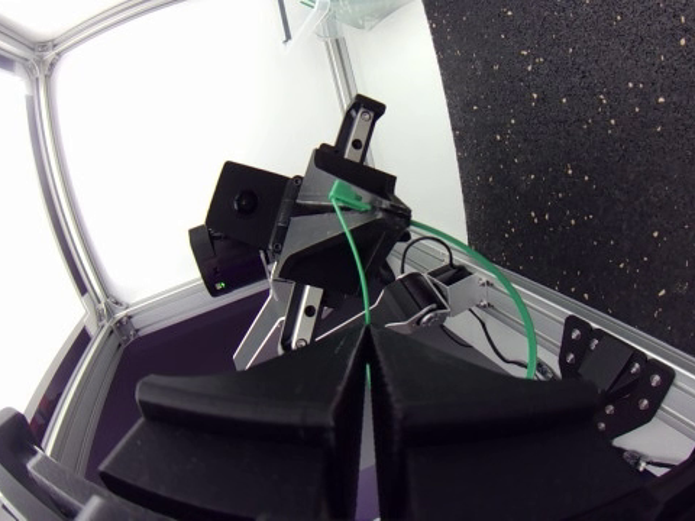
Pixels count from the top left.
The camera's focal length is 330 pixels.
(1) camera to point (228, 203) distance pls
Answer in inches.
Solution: 8.1 in.
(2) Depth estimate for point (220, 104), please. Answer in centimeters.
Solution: 66.1 cm.
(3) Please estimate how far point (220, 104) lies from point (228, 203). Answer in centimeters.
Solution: 59.7 cm.
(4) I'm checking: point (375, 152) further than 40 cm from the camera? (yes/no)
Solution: Yes.
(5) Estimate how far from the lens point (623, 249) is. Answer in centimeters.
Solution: 24.4 cm.
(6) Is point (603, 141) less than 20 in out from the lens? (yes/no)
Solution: Yes.
